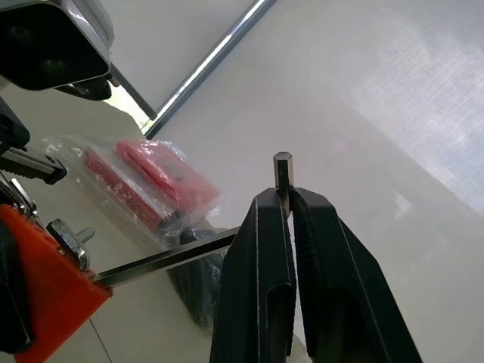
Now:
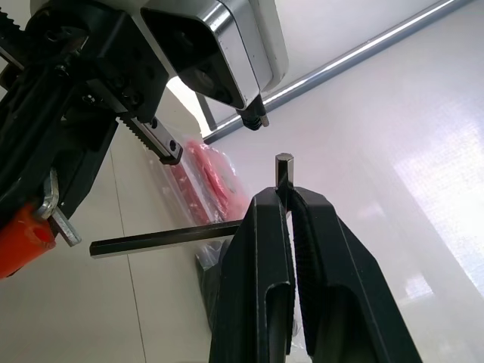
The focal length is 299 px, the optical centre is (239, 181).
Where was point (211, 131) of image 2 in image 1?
[152, 123]
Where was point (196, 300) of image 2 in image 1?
[177, 299]
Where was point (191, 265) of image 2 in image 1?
hidden
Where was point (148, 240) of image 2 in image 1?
on the gripper
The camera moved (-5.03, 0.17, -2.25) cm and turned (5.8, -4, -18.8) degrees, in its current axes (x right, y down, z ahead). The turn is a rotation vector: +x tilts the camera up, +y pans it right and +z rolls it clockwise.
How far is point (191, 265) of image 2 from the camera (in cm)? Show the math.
In image 1: hidden, so can't triangulate
Depth ≈ 45.5 cm
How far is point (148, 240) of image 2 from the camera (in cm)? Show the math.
In image 1: it moves with the camera, so can't triangulate
Depth ≈ 11.3 cm
